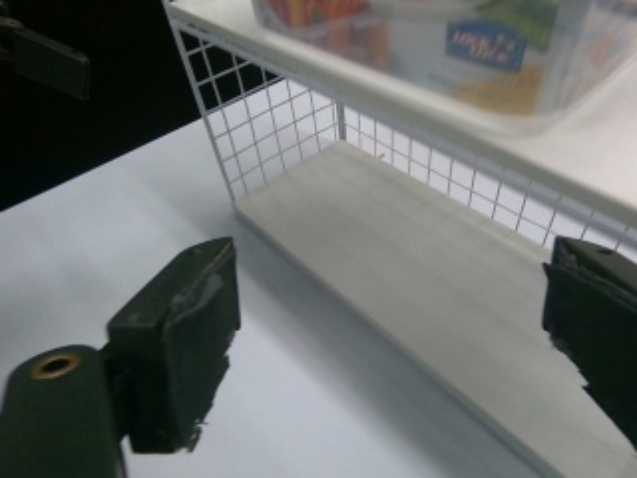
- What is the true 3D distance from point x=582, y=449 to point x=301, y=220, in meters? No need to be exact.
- 0.28 m
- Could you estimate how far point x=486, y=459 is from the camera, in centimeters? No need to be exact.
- 26 cm
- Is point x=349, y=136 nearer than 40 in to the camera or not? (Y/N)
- Y
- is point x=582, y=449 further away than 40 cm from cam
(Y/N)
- N
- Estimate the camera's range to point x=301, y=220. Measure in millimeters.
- 417 mm
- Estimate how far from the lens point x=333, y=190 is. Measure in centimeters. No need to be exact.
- 44 cm
